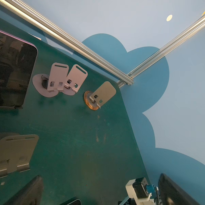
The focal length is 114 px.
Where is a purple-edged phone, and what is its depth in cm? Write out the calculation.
Pixel: (10, 71)
Edges: (5, 107), (14, 38)
Span in the image = √((14 − 5)² + (107 − 38)²) = 70 px
Actual span ≈ 14.1 cm
Distance from the camera = focal length × actual span / span in the image = 114 × 14.1 / 70 = 23.0 cm
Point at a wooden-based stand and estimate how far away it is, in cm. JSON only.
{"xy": [102, 94], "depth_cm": 46.1}
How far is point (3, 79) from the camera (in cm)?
22.1
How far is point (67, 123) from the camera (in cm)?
38.5
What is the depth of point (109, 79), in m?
0.74
